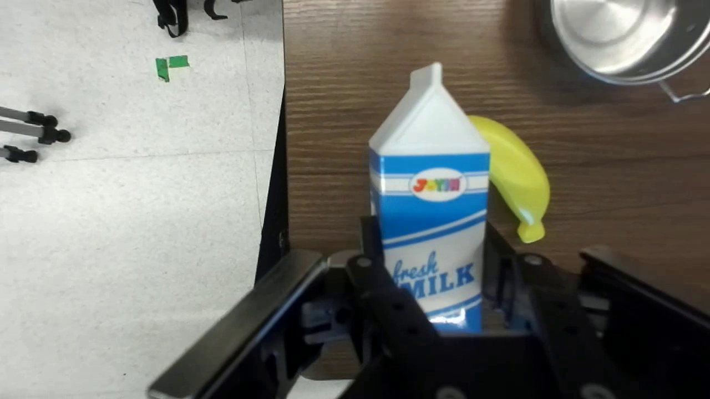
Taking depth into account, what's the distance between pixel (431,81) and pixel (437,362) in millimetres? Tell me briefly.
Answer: The distance is about 101 millimeters.
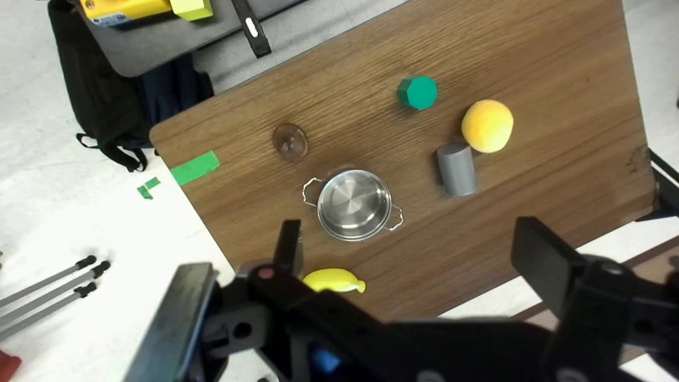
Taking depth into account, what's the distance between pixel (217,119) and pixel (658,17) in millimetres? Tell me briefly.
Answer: The distance is about 1458 millimeters.
